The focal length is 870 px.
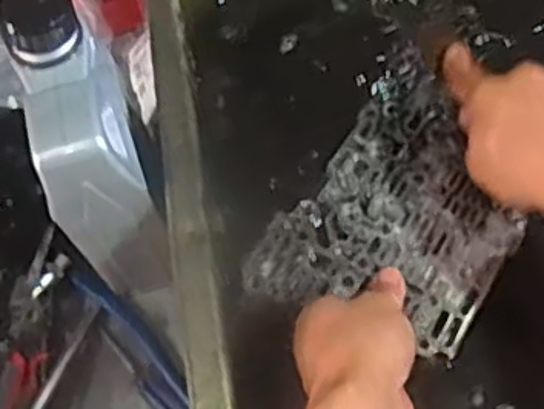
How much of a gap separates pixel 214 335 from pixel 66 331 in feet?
0.67

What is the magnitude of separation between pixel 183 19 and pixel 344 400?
0.31m

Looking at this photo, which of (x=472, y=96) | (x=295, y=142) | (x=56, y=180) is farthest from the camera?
(x=295, y=142)

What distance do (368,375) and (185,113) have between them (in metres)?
0.21

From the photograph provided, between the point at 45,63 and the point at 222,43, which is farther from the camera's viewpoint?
the point at 222,43

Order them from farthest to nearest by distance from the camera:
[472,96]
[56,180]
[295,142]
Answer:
[295,142] > [472,96] > [56,180]

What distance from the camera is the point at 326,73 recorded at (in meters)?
0.62

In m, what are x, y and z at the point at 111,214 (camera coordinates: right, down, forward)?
(-0.094, 0.006, 0.521)

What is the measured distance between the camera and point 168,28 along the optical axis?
0.58 meters

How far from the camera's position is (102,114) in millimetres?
495

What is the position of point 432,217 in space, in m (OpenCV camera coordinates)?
(0.106, 0.009, 0.572)

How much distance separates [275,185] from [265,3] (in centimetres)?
14.3

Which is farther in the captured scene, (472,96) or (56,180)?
(472,96)

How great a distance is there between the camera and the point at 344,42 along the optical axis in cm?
63.0

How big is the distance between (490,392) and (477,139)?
15.6cm

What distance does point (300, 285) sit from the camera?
0.54m

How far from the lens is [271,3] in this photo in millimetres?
638

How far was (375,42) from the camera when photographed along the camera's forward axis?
2.062 feet

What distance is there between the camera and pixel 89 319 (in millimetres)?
641

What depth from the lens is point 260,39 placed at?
0.63m

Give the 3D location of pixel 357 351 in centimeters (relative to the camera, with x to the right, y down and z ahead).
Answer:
(4.2, 7.2, 43.2)

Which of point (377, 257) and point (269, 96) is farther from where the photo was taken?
point (269, 96)

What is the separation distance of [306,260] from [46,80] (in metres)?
0.19
